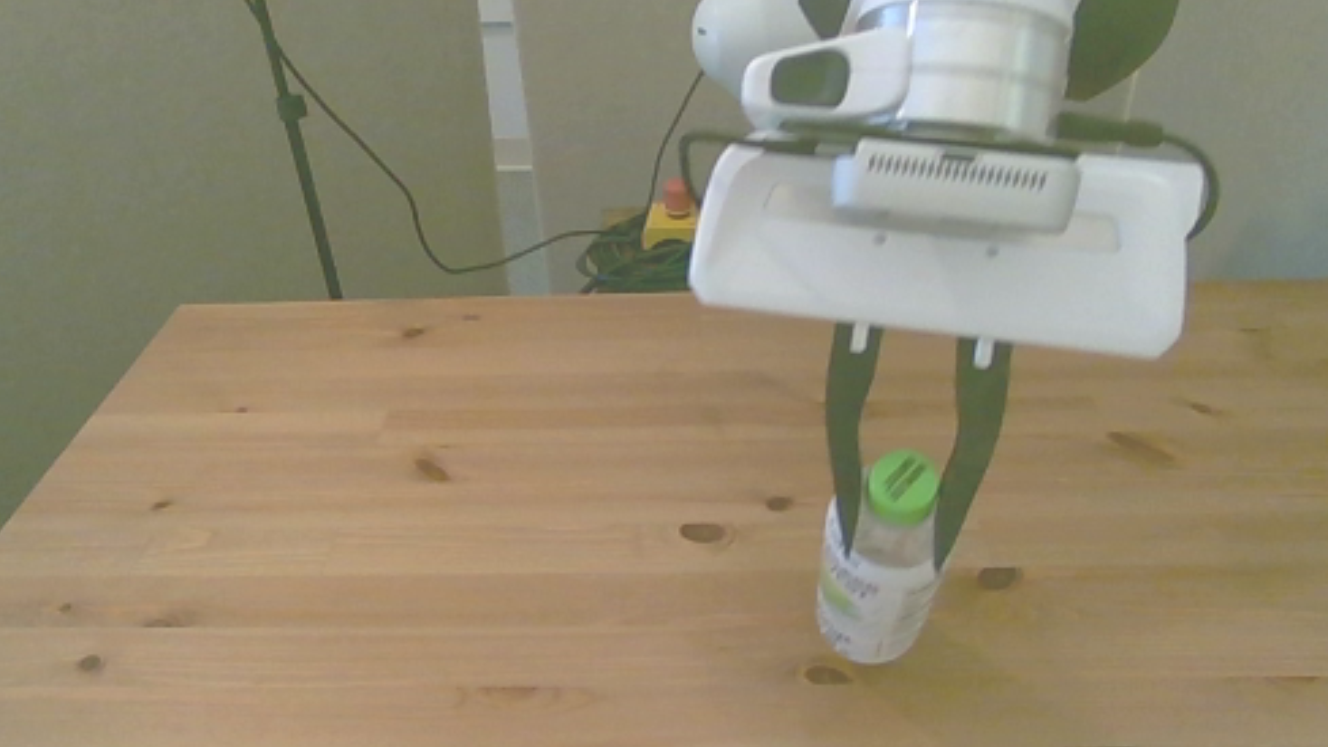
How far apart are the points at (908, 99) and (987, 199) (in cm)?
5.5
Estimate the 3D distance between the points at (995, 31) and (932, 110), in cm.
3.6
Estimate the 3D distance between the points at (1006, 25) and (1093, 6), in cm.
12.0
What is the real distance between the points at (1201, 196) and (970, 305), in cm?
10.2
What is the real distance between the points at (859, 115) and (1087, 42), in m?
0.156
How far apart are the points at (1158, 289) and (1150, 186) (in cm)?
4.1
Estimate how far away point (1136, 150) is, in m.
0.436
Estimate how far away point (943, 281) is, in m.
0.437
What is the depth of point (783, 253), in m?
0.448
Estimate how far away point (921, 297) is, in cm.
43.8
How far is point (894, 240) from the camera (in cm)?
44.0
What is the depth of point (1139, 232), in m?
0.422
